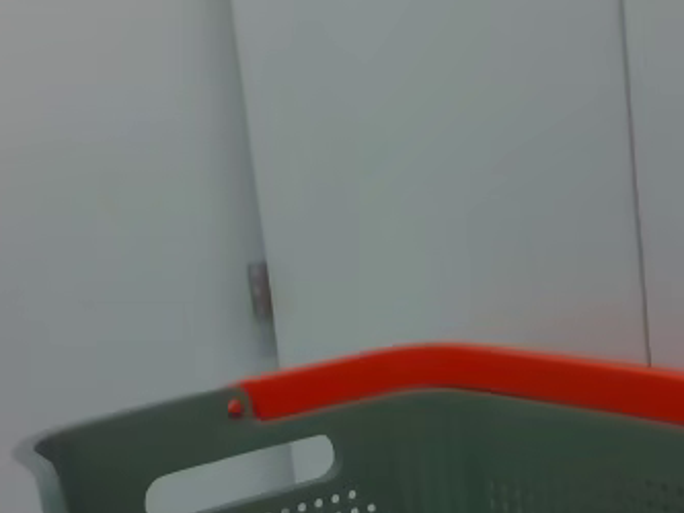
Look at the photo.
How far off is the spot at pixel [233, 245] from whoever took this picture, in millimetres? 872
Please report the distance between the lens and the spot at pixel [420, 230]. [millimetres] 712
Checking: how far is the spot at pixel [224, 183] from the spot at pixel [420, 230], in millimetres? 201
Guess how far the spot at pixel [354, 425] is from the lens. [millimetres] 656
Compare the depth of the spot at pixel [268, 165] and the spot at pixel [590, 491]. Which is farther? spot at pixel [268, 165]
the camera and the spot at pixel [224, 183] less than 2000mm apart? True or false? true
What is the distance between the camera and the spot at pixel [95, 284], in millimetres? 838
